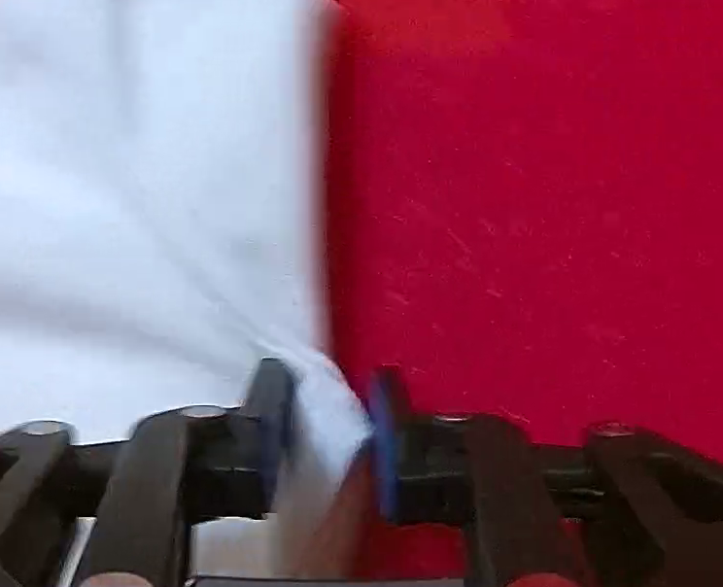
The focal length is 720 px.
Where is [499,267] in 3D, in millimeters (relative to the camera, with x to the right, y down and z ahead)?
(37, -7, 193)

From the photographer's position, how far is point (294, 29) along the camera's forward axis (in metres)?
0.195

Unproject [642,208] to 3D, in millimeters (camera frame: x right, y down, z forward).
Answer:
(74, -21, 181)

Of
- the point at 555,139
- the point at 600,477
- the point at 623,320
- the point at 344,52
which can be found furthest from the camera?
the point at 344,52

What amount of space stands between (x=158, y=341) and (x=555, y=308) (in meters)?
0.099

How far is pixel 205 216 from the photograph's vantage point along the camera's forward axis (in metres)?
0.171

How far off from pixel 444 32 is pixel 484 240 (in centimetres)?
7.8

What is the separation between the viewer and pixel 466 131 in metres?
0.211

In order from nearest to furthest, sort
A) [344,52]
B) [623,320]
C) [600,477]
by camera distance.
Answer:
[600,477] → [623,320] → [344,52]

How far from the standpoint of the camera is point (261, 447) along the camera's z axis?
0.325 feet

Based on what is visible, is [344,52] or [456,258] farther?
[344,52]

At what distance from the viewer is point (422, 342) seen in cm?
19.4

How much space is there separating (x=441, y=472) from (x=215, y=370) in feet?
0.264

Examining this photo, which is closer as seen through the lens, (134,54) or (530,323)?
(530,323)

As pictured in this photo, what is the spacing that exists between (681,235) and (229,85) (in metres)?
0.128

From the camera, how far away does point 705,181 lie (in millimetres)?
176

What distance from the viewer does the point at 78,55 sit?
21.3 cm

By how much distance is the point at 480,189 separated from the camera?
203mm

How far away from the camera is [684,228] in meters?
0.174

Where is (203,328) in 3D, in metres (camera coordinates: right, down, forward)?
(-0.036, 0.008, 0.164)

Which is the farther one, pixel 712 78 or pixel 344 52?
pixel 344 52

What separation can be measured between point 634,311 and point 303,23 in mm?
119

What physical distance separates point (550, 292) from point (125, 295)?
0.350ft
